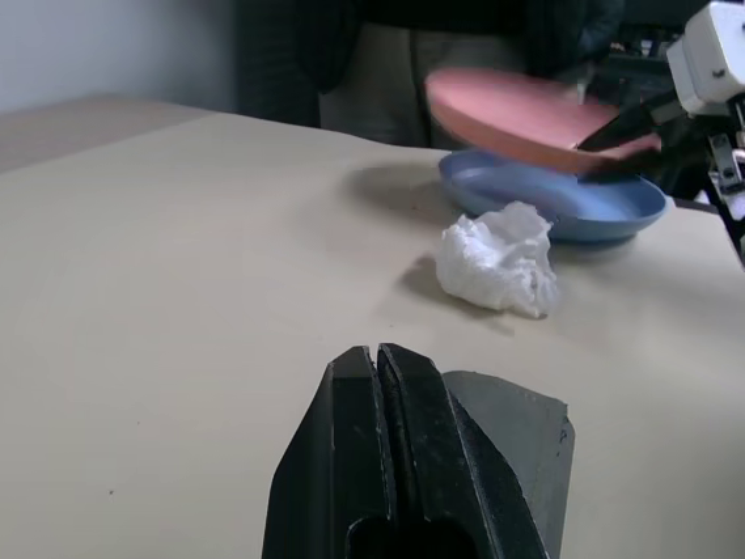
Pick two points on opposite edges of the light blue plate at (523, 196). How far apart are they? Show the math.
Actual span ≈ 16.1 cm
Edges: (443, 183), (656, 219)
Span in pixels = √((656 − 443)² + (219 − 183)²) = 216 px
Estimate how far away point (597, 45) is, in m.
0.731
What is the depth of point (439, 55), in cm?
79.3
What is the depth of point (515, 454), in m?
0.166
